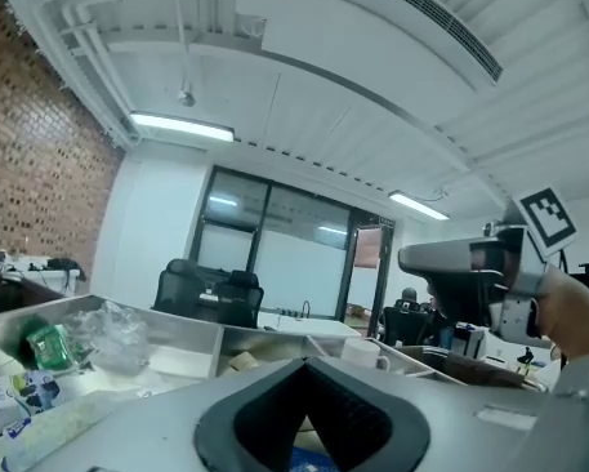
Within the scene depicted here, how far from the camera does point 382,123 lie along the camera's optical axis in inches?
70.75

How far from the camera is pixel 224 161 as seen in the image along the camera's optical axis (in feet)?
9.248

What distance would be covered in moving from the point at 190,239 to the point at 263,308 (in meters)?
1.511

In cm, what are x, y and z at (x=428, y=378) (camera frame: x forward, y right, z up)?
(27.7, 26.4, -27.4)

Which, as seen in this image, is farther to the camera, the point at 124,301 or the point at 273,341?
the point at 124,301

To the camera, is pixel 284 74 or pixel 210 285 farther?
pixel 210 285

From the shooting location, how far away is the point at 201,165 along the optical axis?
2.576 m

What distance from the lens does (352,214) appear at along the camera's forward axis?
352.9 cm

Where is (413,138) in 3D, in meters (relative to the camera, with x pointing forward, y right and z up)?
(1.848, 1.289, 1.090)

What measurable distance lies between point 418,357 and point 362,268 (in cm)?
327.8

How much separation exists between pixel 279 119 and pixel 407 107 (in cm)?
141.0

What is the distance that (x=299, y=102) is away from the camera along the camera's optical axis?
180.2cm

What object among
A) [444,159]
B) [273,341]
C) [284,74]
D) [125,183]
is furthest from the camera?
[125,183]

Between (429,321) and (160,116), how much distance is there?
11.706 ft

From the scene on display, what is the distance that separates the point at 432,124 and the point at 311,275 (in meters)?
2.591

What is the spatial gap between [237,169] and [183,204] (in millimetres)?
1012

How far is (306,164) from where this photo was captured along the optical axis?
291.7 cm

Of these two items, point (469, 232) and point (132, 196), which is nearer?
point (132, 196)

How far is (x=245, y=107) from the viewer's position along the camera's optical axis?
1988 millimetres

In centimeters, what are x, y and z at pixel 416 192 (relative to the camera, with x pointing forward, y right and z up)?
(290.2, 201.8, 74.4)

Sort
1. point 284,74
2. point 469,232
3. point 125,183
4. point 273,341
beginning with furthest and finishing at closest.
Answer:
point 469,232 > point 125,183 > point 284,74 > point 273,341

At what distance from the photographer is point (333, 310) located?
3192 mm

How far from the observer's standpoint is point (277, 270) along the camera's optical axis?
3.023m
